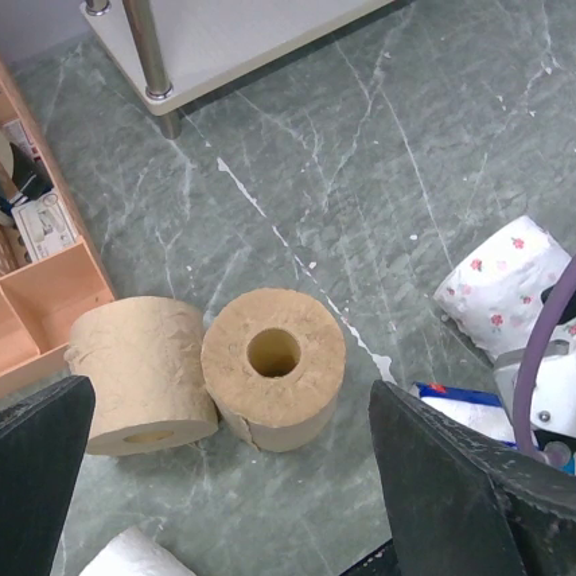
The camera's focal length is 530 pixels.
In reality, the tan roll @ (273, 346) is 10.7 centimetres wide.
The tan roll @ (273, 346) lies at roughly 42.8 centimetres from the camera.
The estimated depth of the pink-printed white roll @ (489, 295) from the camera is 43.4 centimetres.
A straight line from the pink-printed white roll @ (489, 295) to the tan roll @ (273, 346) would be 18.3 centimetres long.
